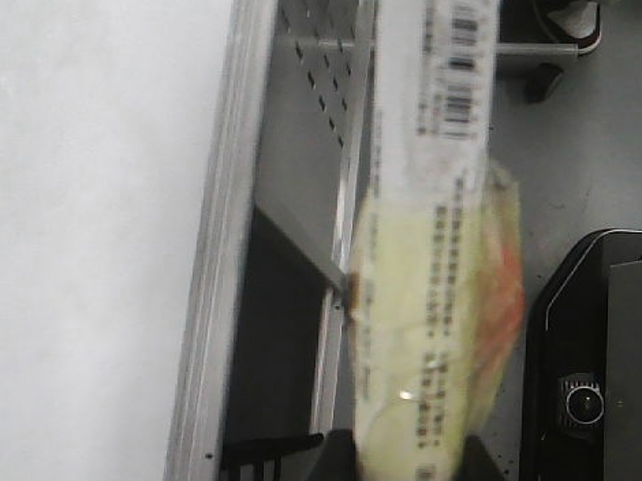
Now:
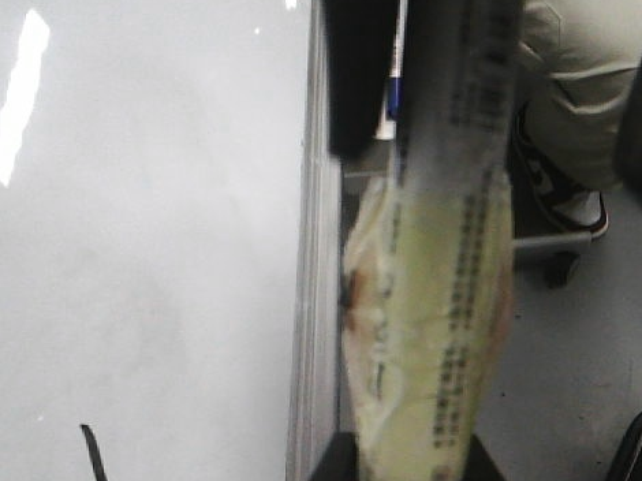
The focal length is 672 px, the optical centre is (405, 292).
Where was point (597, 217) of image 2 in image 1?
[590, 31]
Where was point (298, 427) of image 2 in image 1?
[221, 160]
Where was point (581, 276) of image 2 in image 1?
[560, 94]
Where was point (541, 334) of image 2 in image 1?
[510, 148]
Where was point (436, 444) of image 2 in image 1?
moved
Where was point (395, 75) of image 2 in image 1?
moved
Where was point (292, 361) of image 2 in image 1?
[221, 98]
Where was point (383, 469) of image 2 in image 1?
moved
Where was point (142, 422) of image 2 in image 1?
[66, 126]
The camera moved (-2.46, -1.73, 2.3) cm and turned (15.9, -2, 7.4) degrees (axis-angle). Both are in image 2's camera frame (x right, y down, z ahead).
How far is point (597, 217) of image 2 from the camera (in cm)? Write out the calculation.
Match in image 1: (590, 31)
Lens distortion: small
Without the rotation = (590, 31) rotated by (-15.9, 2, -7.4) degrees = (580, 206)
Shift in x = 580 - 597 = -17 px
Pixels from centre = 580 - 405 = 175 px
Depth = (focal length * move right - pixels from centre * move ahead) / shift = (672 * (-2.46) - 175 * 2.3) / (-17) = (-1653.12 - 402.5) / (-17) = -2055.62 / (-17) = 120.9 cm
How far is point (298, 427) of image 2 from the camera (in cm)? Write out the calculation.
Match in image 1: (221, 160)
Lens distortion: small
Without the rotation = (221, 160) rotated by (-15.9, 2, -7.4) degrees = (245, 371)
Shift in y = 371 - 427 = -56 px
Pixels from centre = 371 - 292 = 79 px
Depth = (focal length * move down - pixels from centre * move ahead) / shift = (672 * (-1.73) - 79 * 2.3) / (-56) = (-1162.56 - 181.7) / (-56) = -1344.26 / (-56) = 24.0 cm
